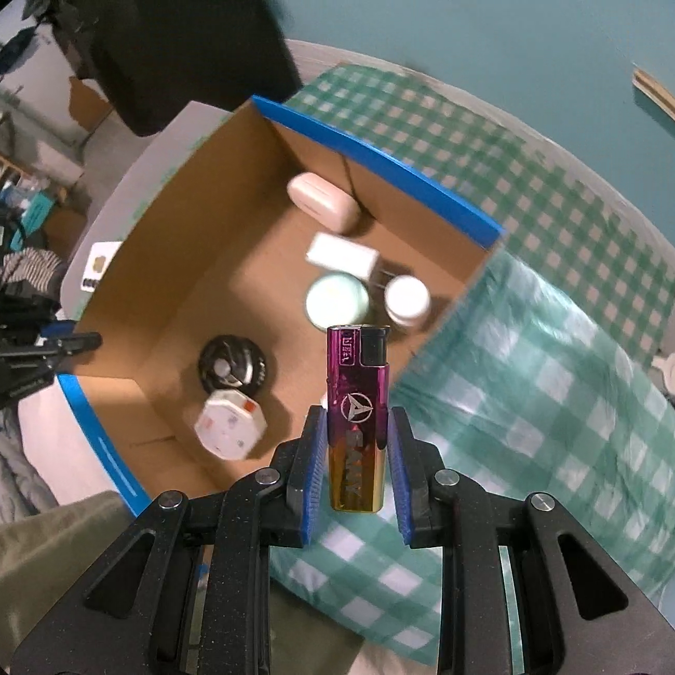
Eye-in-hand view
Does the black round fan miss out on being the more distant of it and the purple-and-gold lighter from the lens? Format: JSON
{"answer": "no"}
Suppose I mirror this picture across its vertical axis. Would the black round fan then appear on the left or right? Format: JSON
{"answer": "right"}
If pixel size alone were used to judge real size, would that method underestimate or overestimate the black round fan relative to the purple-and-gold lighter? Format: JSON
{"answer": "underestimate"}
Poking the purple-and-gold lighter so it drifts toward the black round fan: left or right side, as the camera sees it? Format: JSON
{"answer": "right"}
